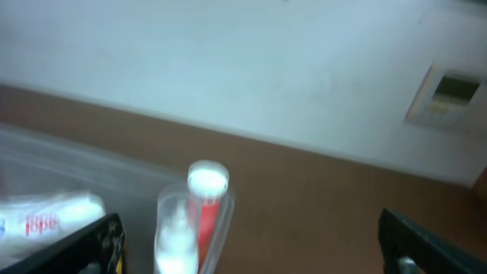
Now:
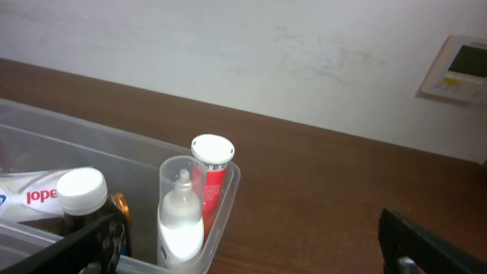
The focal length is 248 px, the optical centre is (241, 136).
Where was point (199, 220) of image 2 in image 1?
[194, 252]
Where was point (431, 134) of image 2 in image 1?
[420, 158]
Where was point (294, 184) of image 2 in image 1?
[287, 210]
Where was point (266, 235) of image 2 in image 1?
[259, 263]
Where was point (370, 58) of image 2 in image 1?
[359, 86]
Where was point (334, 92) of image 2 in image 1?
[326, 118]
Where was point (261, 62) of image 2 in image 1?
[255, 89]
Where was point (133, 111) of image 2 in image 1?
[131, 136]
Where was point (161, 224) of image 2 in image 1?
[158, 258]
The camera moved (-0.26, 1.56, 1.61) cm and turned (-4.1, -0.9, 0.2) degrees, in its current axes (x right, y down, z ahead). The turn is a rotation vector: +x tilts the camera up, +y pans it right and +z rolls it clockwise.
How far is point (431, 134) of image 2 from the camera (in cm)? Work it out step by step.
In image 1: (420, 158)
Lens distortion: small
Without the rotation = (420, 158) rotated by (4.1, 0.9, -0.2) degrees = (425, 140)
Shift in x = 425 - 431 = -6 px, too small to triangulate
Depth by eye ≈ 60.9 cm
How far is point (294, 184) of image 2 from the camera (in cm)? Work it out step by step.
In image 1: (287, 210)
Lens distortion: small
Without the rotation = (287, 210) rotated by (4.1, 0.9, -0.2) degrees = (290, 191)
Shift in y = 191 - 184 = 7 px, too small to triangulate
Depth by eye ≈ 40.7 cm
